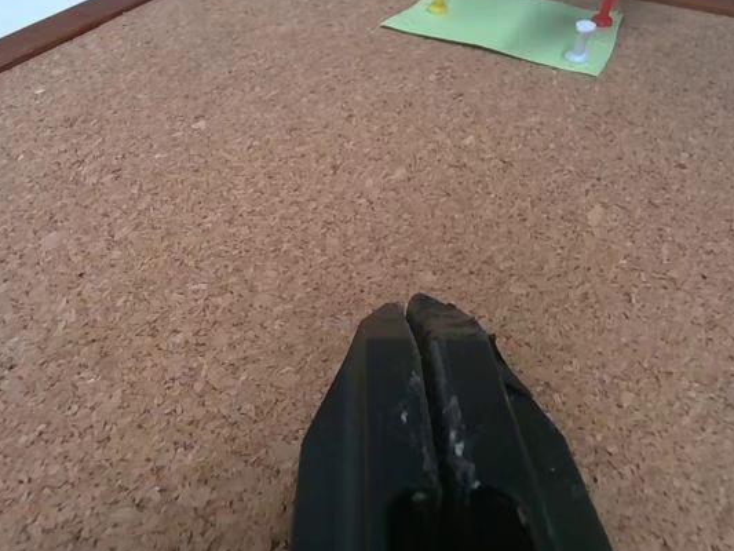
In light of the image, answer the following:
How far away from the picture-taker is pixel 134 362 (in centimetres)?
10.4

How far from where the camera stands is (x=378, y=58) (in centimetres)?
18.1

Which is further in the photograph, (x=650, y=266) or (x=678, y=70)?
(x=678, y=70)

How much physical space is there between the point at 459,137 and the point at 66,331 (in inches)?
4.28

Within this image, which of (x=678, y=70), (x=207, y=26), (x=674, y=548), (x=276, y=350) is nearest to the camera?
(x=674, y=548)

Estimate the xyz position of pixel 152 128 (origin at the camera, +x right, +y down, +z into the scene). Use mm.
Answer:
(-62, -42, 154)

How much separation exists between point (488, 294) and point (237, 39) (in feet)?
0.446

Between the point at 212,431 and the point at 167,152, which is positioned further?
the point at 167,152

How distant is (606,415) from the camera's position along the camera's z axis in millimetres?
97

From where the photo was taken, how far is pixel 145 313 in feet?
0.366

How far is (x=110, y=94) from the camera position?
166mm

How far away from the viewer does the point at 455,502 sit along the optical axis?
59 mm

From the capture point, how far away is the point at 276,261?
0.121m

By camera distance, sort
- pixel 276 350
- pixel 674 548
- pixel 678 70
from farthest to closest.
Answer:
pixel 678 70
pixel 276 350
pixel 674 548

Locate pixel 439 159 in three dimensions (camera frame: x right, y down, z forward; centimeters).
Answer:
(2.0, -3.1, 14.5)

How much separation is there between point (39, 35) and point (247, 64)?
0.082 metres

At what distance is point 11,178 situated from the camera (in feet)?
0.459

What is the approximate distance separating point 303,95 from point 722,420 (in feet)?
0.443

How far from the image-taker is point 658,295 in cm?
11.4

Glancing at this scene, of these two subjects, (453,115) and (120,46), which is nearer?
(453,115)

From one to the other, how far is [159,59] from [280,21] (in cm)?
4.7

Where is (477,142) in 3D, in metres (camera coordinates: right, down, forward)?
(0.031, -0.037, 0.150)

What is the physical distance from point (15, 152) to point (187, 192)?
5.5 centimetres
